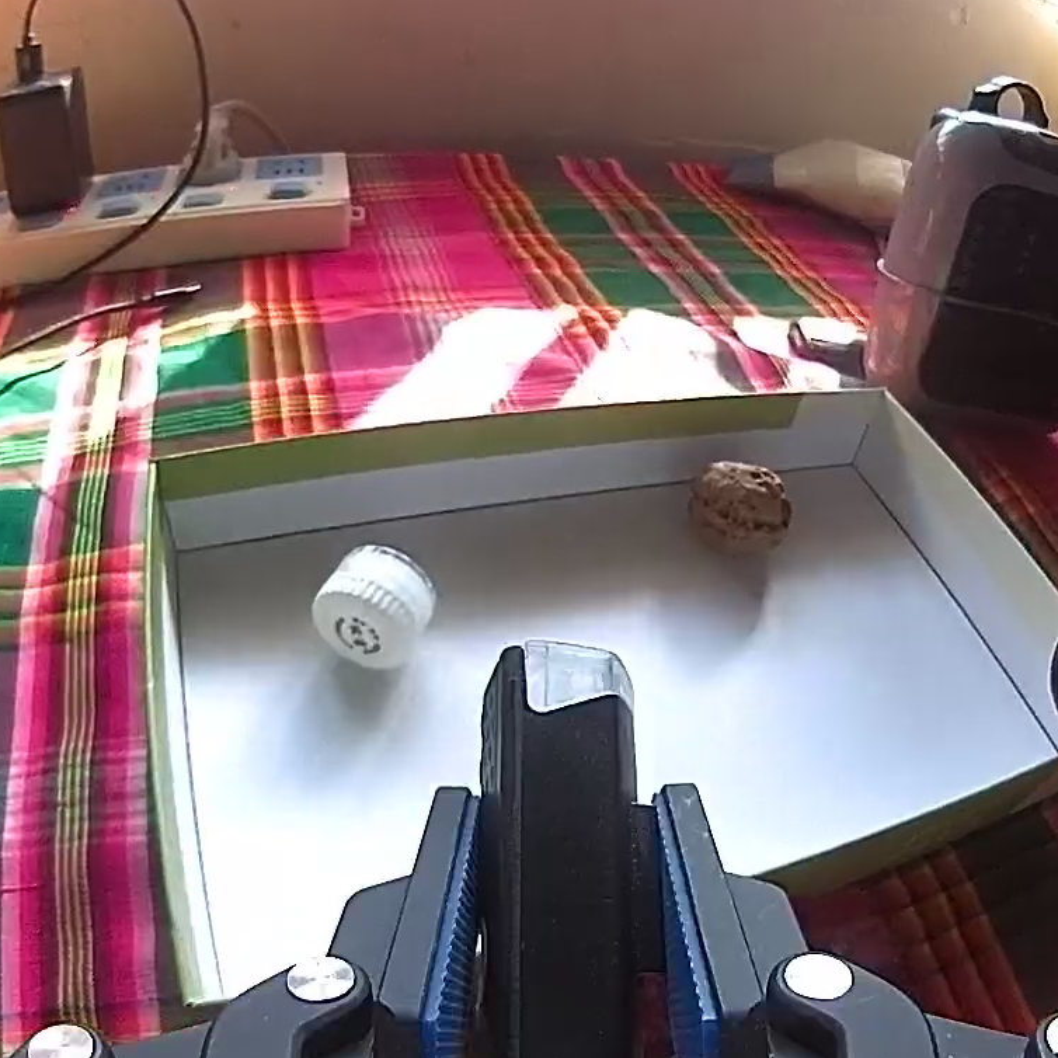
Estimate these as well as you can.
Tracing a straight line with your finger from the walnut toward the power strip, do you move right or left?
Left.

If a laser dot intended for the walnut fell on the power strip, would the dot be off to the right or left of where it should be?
Left.

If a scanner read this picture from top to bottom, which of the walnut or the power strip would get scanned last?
The walnut.

